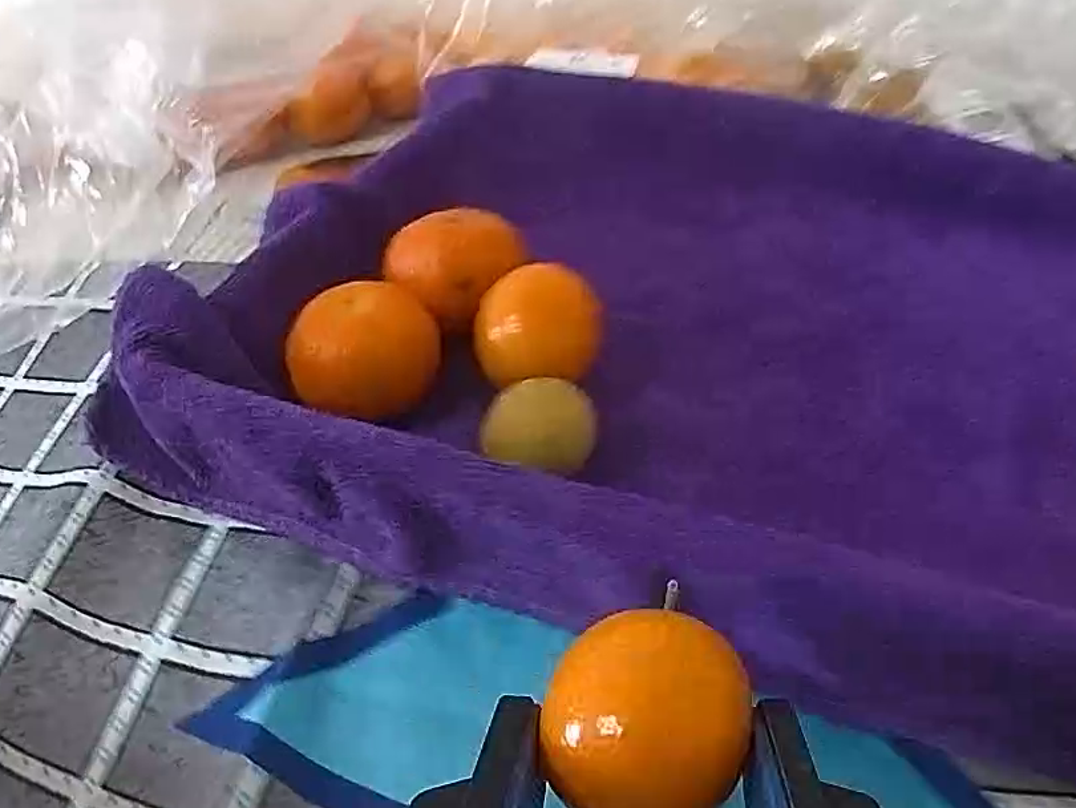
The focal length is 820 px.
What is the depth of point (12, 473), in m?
0.199
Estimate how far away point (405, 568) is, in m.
0.169
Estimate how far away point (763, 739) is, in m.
0.106
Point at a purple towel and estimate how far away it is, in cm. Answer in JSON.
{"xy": [861, 326], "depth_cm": 22.9}
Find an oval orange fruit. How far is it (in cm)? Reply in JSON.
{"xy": [646, 715], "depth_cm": 10.5}
